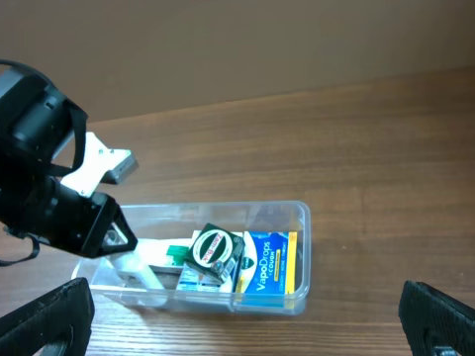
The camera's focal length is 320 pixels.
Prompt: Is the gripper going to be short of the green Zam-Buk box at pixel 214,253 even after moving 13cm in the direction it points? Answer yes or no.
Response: Yes.

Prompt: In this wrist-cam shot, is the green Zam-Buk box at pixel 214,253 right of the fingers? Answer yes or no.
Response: No.

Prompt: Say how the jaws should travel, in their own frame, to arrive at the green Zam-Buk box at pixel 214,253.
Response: Left by 5.6cm, down by 20.4cm, forward by 27.9cm.

